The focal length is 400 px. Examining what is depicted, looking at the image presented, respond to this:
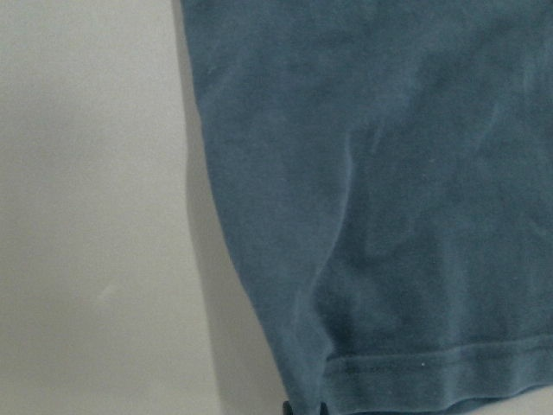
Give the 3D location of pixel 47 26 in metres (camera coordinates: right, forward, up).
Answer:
(-0.093, 0.162, 0.074)

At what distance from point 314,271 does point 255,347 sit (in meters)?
0.038

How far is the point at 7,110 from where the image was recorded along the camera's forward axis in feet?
0.514

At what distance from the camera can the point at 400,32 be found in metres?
0.177

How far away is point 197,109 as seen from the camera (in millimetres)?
166

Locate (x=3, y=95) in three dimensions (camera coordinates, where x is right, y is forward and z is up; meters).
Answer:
(-0.108, 0.157, 0.045)

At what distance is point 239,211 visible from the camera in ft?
0.524

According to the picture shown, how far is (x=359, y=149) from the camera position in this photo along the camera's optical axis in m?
0.172

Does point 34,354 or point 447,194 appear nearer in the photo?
point 34,354

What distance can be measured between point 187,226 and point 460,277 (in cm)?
12.0

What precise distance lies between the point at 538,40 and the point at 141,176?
0.191m

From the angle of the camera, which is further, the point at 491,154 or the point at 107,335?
the point at 491,154

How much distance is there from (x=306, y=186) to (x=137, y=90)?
0.260 feet

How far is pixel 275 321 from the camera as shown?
15.5 cm

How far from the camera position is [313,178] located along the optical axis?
0.167 m

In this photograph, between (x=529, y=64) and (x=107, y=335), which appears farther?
(x=529, y=64)

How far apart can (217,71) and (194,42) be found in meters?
0.016

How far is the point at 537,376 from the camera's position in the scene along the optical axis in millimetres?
178

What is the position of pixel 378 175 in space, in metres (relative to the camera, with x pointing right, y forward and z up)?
(0.044, 0.175, 0.015)

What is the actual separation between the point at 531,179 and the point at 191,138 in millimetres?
154

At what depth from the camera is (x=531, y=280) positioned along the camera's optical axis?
7.16 inches
